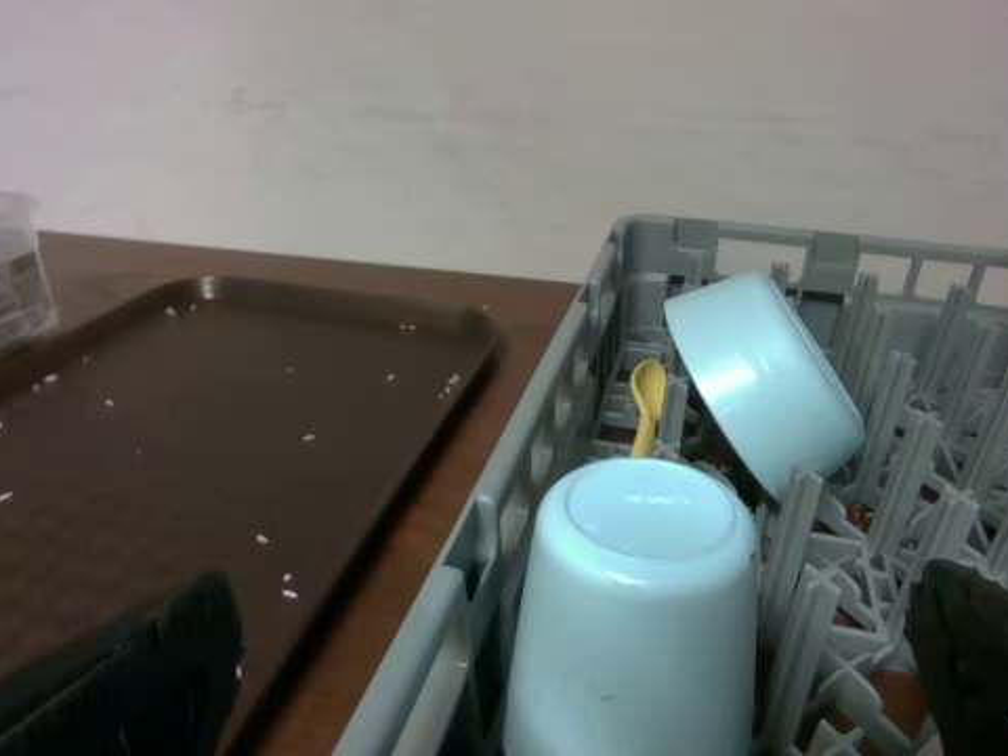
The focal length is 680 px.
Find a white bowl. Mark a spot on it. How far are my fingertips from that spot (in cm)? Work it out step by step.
Where the fingertips would meet: at (559, 625), depth ~ 9.5 cm
White bowl: at (765, 379), depth ~ 28.5 cm
Forward = object depth - fingertip depth = 28.5 - 9.5 = 19.0 cm
Right of the fingertips ~ 8.6 cm
Down from the fingertips ~ -3.3 cm
Total distance = sqrt(forward**2 + right**2 + down**2) = sqrt(19.0**2 + 8.6**2 + (-3.3)**2) = 21.1 cm
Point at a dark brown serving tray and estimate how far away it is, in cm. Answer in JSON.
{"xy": [215, 427], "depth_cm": 41.4}
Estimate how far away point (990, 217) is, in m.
0.532
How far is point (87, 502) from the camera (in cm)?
35.2
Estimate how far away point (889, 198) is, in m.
0.540
